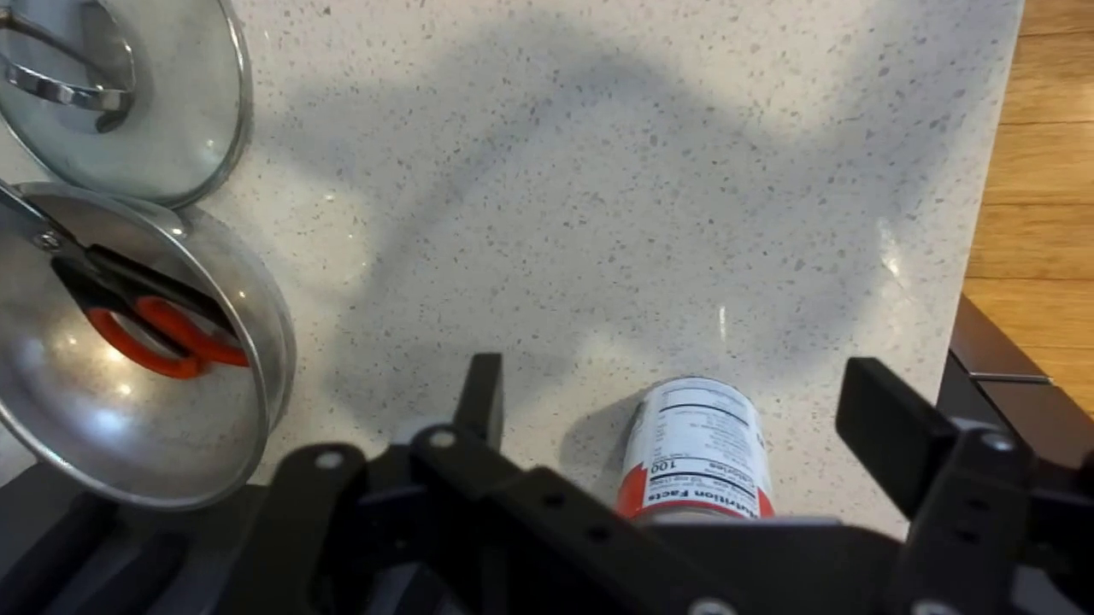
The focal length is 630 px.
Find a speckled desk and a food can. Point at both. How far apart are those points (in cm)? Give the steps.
Speckled desk: pixel (547, 256), depth: about 34.1 cm
Food can: pixel (696, 444), depth: about 29.0 cm
Offset across the image: about 11.5 cm
Depth offset = 34.1 - 29.0 = 5.1 cm
Distance = sqrt(offset across the image^2 + depth offset^2) = sqrt(11.5^2 + 5.1^2) = 12.6 cm
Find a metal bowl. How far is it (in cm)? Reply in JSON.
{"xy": [102, 436], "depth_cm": 42.4}
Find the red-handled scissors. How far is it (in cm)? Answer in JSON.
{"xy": [184, 334], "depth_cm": 38.5}
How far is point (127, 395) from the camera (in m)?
0.430
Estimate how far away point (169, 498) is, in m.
0.382
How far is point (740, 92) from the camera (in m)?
0.289
